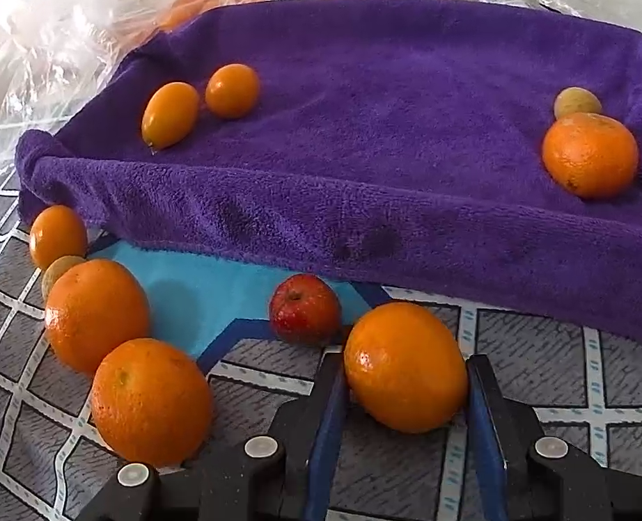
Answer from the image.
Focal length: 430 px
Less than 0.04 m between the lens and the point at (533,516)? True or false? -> false
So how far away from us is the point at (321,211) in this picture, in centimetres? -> 14 cm
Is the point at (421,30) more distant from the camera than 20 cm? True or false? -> true
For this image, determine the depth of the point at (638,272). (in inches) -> 4 in
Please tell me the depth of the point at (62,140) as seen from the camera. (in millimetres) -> 206 mm
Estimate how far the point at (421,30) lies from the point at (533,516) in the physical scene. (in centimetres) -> 28 cm
